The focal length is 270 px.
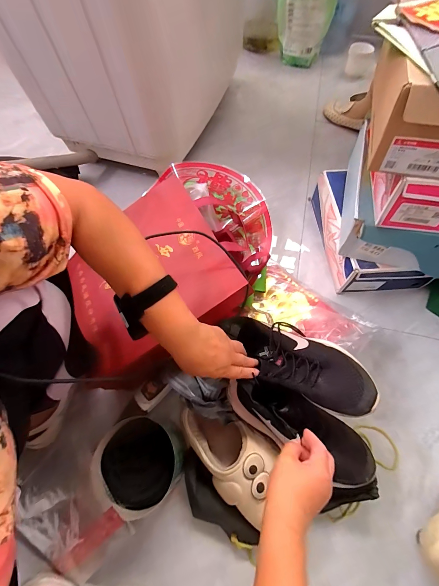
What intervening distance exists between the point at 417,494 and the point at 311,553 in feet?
0.71

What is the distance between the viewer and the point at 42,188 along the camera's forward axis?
0.871ft

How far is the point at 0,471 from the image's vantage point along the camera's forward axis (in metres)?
0.25

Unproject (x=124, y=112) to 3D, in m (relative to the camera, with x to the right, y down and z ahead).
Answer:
(-0.321, -0.619, 0.898)

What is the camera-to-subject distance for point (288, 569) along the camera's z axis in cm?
28.4

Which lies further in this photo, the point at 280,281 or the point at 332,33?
the point at 332,33

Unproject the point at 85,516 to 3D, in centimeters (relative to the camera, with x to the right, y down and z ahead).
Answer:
(-19.6, 32.6, 43.1)

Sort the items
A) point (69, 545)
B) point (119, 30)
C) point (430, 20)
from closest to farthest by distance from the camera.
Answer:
point (430, 20) < point (69, 545) < point (119, 30)

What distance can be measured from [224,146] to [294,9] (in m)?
0.61

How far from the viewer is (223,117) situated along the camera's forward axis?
3.237ft

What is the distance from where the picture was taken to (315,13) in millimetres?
930

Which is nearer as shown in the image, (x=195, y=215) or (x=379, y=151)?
(x=379, y=151)

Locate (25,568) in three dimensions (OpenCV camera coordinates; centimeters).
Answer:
(-31.6, 44.8, 48.9)

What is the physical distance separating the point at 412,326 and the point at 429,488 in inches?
12.31

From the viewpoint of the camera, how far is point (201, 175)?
2.275 ft

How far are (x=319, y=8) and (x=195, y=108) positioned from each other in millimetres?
590

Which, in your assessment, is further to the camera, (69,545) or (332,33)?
(332,33)

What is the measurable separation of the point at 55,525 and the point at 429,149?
806 mm

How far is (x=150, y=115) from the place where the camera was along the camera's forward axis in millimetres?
938

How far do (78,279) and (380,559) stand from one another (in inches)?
29.77

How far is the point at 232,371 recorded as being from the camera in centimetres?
42.0

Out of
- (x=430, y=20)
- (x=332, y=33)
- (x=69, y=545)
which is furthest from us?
(x=332, y=33)

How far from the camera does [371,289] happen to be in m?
0.66
